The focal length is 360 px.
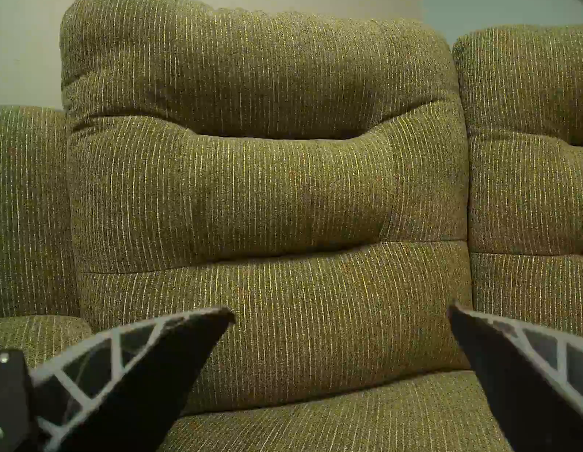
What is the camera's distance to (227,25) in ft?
1.79

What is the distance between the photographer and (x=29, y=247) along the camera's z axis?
20.27 inches

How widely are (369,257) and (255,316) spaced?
198mm

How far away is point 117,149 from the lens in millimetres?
498

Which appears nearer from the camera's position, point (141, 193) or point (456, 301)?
point (141, 193)

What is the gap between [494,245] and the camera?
563 mm

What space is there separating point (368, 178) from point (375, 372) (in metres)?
0.30

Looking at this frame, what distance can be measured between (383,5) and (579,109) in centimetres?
103.8

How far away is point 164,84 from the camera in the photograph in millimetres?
528

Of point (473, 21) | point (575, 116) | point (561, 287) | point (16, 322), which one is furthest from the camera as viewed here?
point (473, 21)

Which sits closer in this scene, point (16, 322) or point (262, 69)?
point (16, 322)

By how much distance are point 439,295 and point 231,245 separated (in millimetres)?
333

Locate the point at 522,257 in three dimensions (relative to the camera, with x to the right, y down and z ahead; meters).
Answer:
(0.380, 0.054, 0.534)

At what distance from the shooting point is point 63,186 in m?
0.57

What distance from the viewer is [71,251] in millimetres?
553

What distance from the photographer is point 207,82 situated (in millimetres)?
545

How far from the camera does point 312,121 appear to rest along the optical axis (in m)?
0.61

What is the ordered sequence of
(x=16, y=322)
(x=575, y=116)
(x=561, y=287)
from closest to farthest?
(x=16, y=322) < (x=561, y=287) < (x=575, y=116)

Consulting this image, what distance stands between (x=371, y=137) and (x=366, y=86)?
9.2 cm

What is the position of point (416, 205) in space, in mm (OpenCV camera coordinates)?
(199, -32, 552)

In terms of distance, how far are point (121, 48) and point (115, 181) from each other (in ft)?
0.68

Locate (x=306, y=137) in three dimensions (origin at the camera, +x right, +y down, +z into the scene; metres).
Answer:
(0.024, -0.156, 0.620)

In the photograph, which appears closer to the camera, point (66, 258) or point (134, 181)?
point (134, 181)
